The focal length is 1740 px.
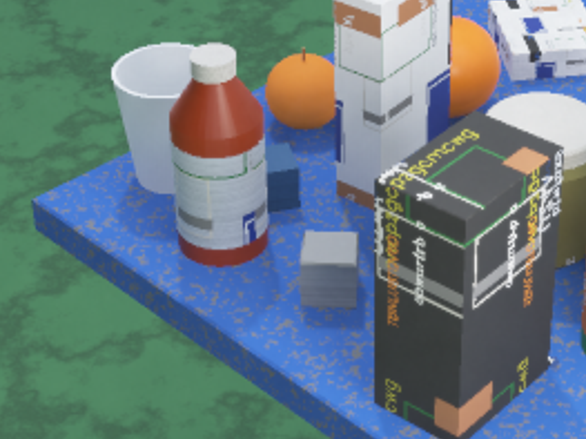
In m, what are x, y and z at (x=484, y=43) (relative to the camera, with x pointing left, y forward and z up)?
(-0.144, 1.306, 0.132)

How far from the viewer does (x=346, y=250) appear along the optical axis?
114.3 centimetres

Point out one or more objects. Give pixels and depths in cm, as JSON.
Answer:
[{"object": "box", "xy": [391, 65], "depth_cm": 117.9}]

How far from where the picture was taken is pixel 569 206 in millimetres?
1146

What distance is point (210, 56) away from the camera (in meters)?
1.131

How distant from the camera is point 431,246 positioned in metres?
0.972

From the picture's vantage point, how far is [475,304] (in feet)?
3.243

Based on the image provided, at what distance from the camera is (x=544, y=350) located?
108.3 centimetres

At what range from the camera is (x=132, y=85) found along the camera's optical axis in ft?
4.152

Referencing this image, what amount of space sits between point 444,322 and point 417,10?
27.4cm

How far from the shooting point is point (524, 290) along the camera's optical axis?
3.379ft

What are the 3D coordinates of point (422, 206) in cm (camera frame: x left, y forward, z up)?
(-7.1, 96.2, 0.7)
